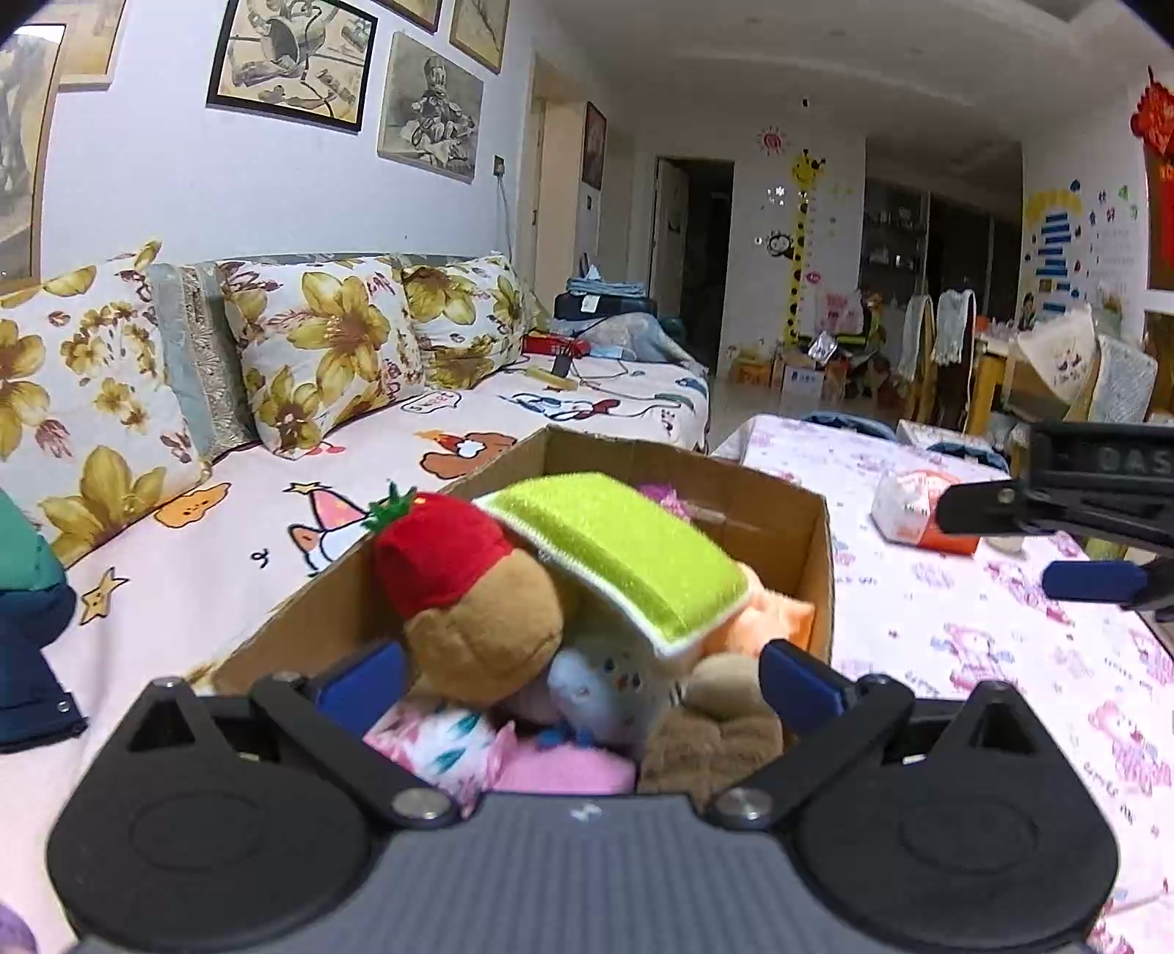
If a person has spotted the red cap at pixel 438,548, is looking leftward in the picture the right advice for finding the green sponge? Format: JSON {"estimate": "no"}
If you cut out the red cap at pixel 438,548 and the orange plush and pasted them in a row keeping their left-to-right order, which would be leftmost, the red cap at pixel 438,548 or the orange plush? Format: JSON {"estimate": "the red cap"}
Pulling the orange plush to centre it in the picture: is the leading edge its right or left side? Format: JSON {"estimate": "left"}
